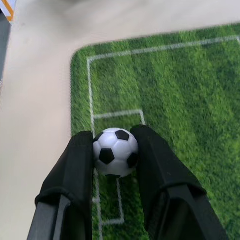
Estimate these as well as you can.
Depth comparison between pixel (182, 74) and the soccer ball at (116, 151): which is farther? Looks like pixel (182, 74).
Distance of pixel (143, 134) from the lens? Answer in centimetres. Pixel (143, 134) sits about 8.7cm away.
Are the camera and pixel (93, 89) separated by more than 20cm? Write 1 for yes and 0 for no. 0
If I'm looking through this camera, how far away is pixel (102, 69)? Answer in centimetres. Around 13.6cm.
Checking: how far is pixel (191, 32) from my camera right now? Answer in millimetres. It's roughly 153mm from the lens.
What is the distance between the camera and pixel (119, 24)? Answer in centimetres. It's 16.1cm away.
